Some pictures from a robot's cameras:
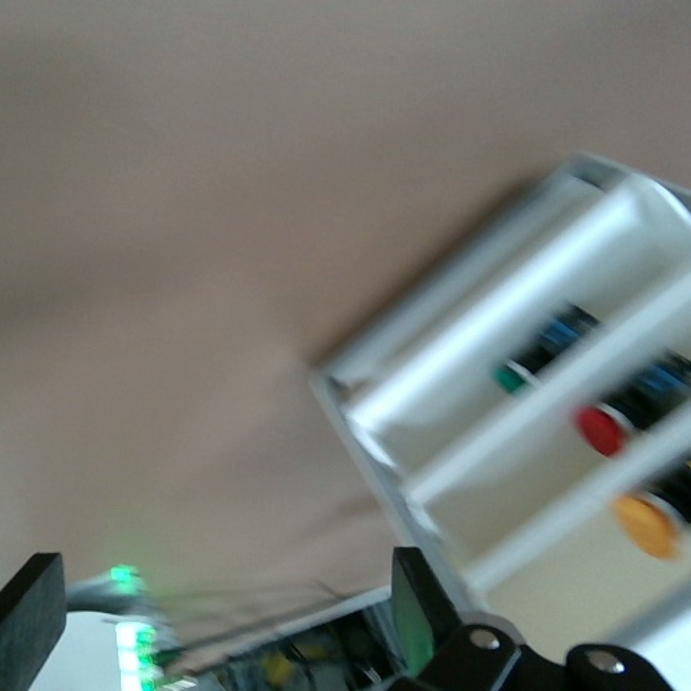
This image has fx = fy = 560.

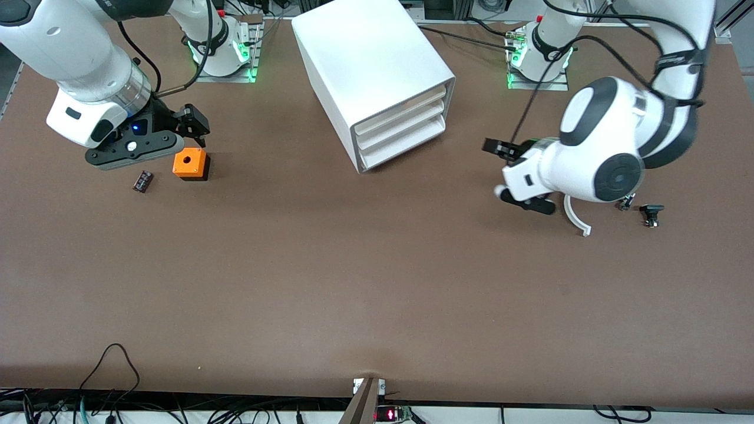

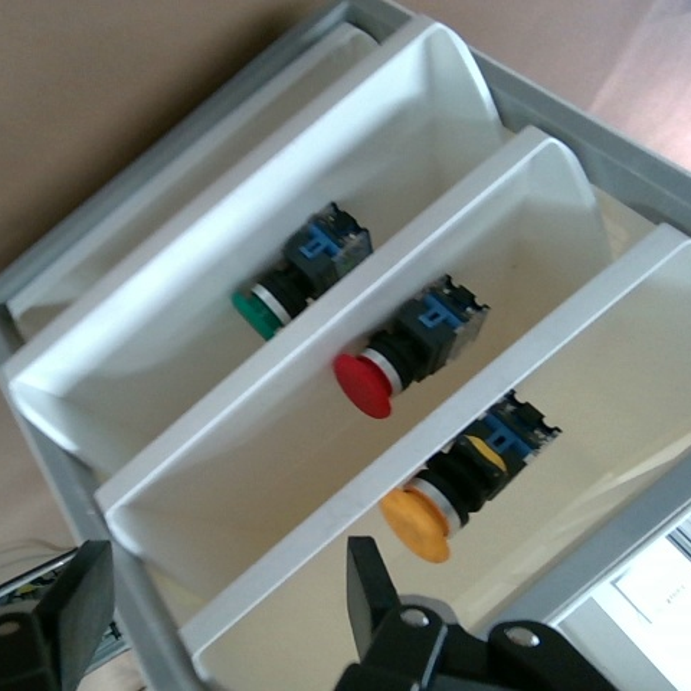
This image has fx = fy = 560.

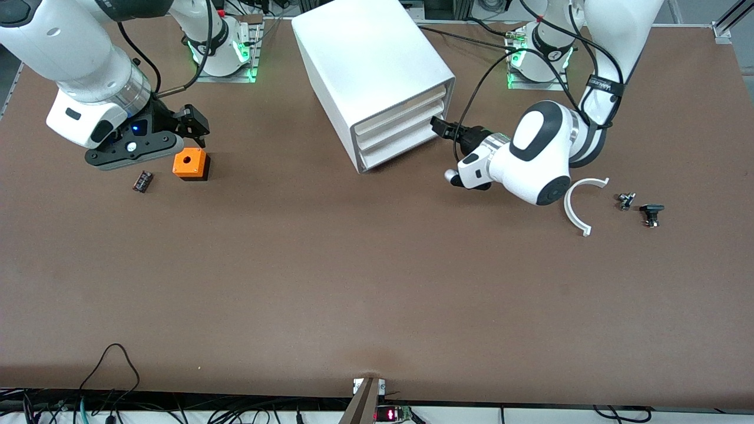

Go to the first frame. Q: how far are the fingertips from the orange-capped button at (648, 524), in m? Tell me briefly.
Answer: About 0.258 meters from the orange-capped button at (648, 524).
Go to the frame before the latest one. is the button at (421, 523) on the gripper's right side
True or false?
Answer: true
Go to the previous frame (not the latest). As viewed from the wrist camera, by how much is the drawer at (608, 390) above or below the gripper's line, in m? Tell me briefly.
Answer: Just 0.023 meters up.
